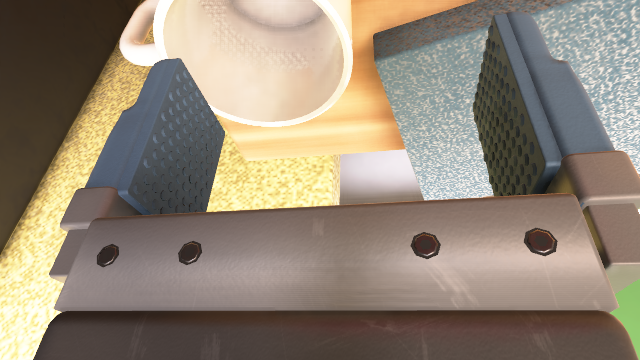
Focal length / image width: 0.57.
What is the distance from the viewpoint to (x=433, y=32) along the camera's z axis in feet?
0.766

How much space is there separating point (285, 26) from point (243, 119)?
86 millimetres

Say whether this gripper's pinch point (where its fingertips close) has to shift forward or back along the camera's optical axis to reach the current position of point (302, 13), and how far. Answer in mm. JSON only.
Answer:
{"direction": "forward", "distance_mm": 115}

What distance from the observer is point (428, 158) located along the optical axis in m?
0.325

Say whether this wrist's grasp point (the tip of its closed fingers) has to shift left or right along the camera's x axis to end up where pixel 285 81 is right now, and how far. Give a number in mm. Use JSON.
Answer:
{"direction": "left", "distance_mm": 26}

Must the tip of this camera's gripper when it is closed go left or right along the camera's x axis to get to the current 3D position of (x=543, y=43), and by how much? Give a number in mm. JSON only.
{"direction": "right", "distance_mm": 51}

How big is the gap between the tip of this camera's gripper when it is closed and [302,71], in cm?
10.1

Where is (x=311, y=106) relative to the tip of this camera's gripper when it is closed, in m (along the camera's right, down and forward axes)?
(-0.009, -0.007, 0.074)

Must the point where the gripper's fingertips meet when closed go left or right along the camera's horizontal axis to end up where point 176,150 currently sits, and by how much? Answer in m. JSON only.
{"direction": "left", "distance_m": 0.049}

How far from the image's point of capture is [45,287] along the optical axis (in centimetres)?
53.9

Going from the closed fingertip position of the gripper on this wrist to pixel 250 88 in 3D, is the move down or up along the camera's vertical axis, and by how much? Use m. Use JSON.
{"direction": "up", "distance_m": 0.021}

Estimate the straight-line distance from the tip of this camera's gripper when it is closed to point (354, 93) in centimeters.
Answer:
18.4

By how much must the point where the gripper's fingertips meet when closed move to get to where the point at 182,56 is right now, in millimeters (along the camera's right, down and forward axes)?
(-74, -29, 59)

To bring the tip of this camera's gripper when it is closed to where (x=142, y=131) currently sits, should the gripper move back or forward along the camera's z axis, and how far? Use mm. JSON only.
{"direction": "back", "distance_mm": 24}

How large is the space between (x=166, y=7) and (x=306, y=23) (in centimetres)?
11.5

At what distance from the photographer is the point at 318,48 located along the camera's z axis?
8.81 inches

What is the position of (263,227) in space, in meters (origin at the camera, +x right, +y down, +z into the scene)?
(-0.011, 0.009, 0.070)

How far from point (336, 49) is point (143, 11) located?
11.1 centimetres

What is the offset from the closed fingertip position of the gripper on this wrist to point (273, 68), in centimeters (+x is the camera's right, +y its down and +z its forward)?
(-3.4, -3.6, 10.2)

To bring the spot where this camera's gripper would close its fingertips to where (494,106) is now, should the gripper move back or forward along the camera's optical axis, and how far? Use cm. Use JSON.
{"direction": "back", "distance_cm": 2.3}
